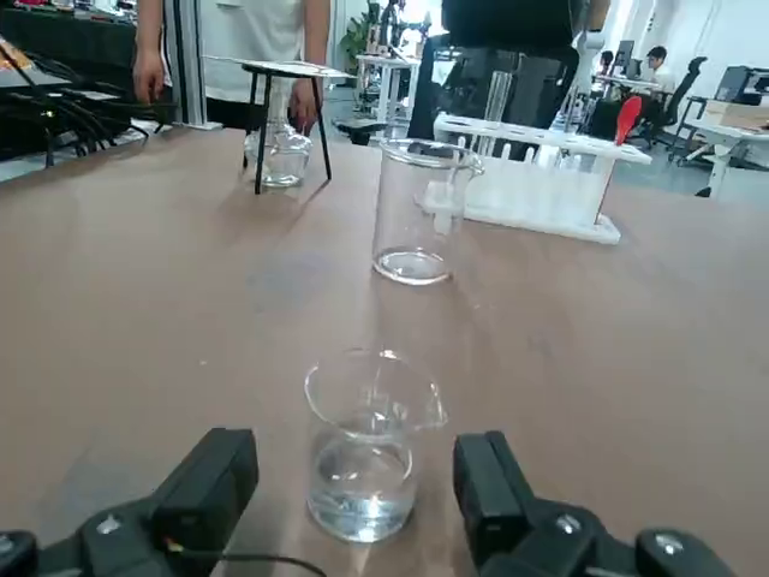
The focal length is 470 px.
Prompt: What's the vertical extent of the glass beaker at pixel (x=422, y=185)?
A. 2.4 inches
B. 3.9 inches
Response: B

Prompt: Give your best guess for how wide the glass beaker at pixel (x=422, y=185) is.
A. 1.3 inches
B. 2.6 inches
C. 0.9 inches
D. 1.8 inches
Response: B

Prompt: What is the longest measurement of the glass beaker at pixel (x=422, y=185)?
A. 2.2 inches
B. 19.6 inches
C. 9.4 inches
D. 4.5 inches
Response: D

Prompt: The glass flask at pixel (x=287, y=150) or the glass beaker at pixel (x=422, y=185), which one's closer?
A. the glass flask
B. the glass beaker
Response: B

